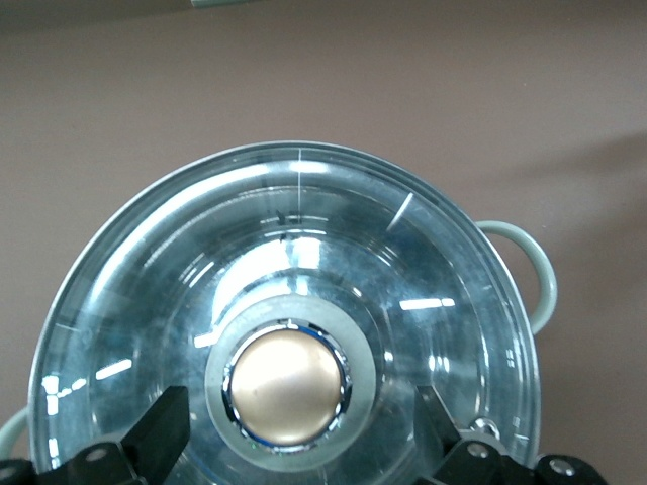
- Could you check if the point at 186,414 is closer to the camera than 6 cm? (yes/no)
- no
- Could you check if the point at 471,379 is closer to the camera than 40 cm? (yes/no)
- yes
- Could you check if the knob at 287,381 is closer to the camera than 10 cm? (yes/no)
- no
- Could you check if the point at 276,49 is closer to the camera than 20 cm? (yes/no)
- no
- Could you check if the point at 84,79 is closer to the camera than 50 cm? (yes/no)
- yes
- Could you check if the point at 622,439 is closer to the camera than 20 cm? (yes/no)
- no
